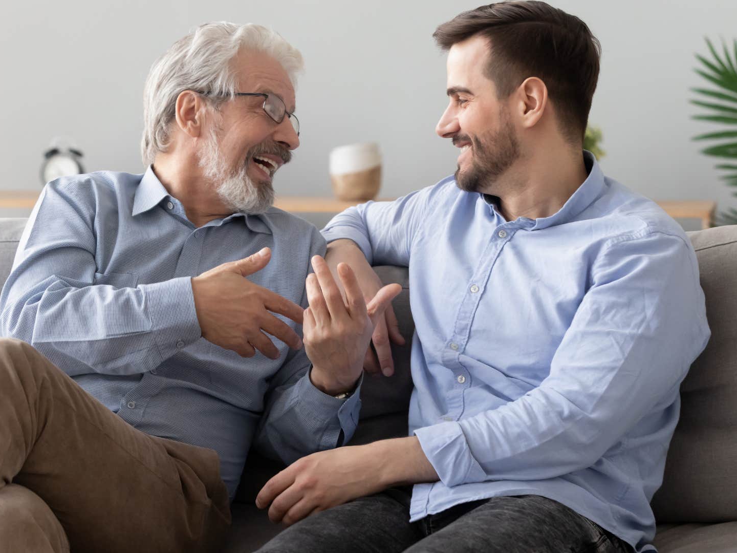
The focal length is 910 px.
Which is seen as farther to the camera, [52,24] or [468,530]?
[52,24]

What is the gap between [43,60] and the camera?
398 cm

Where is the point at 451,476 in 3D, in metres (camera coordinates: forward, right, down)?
(1.35, 0.12, 0.30)

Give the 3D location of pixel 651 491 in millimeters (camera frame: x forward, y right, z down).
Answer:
(1457, 452, 343)

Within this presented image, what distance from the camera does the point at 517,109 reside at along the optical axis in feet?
5.25

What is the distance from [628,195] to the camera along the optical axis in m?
1.55

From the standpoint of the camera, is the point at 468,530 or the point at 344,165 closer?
the point at 468,530

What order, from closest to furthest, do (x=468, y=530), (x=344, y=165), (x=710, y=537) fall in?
(x=468, y=530), (x=710, y=537), (x=344, y=165)

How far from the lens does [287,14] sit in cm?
379

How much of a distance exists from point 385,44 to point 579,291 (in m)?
2.52

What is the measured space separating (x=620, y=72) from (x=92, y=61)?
7.28 ft

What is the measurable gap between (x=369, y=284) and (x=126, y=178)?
56cm

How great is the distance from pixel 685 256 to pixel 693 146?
2.30 m

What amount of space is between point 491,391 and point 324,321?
1.02 ft

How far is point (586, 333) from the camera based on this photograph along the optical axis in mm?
1351

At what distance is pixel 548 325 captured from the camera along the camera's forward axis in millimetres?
1469

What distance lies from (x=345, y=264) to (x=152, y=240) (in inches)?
19.5

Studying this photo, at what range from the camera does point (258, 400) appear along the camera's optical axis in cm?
169

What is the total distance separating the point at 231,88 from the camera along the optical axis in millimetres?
1821

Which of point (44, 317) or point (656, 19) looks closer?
point (44, 317)

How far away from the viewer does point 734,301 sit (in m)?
1.54

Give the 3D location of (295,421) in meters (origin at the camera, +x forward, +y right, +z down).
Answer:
(1.61, -0.13, 0.26)

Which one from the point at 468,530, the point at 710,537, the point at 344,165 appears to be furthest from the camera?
the point at 344,165
